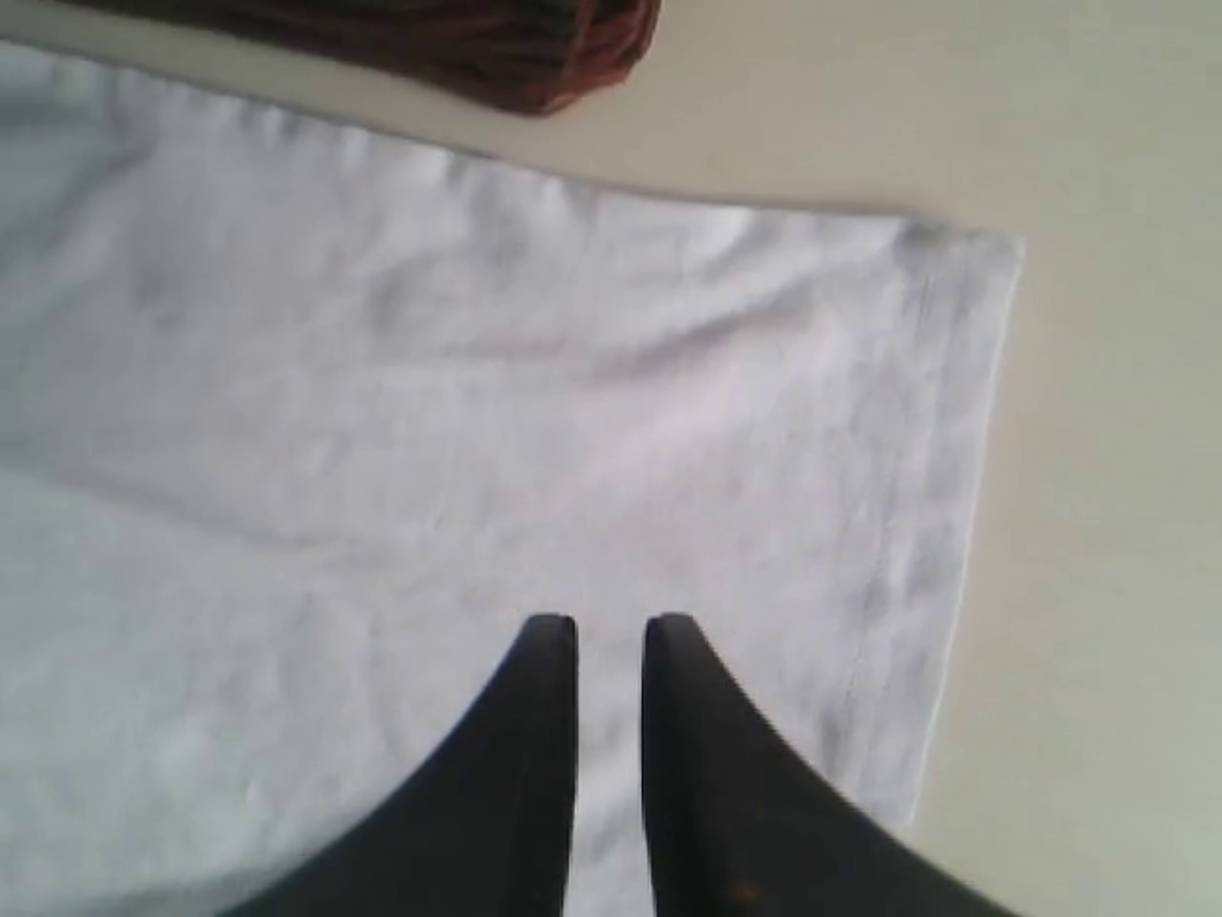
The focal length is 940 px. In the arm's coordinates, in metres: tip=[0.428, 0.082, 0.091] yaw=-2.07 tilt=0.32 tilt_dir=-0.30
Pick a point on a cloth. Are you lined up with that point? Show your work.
Cloth: at (358, 400)
Where the gripper would land: (626, 536)
Error right in the picture ≈ -0.066 m
Error up in the picture ≈ 0.031 m
Picture right, in the arm's axes = (cos(yaw), sin(yaw)) = (cos(-2.07), sin(-2.07)) = (-0.479, -0.878)
Picture up, in the arm's axes = (-sin(yaw), cos(yaw)) = (0.878, -0.479)
Move = error right × picture right + error up × picture up = -0.066 × (-0.479, -0.878) + 0.031 × (0.878, -0.479) = (0.059, 0.043) m
New position = tip + move = (0.428, 0.082) + (0.059, 0.043) = (0.487, 0.125) m
Length of the move = √(0.059² + 0.043²) = 0.073 m
Lined up (within 0.02 m)? 0.073 ≥ 0.02, so no
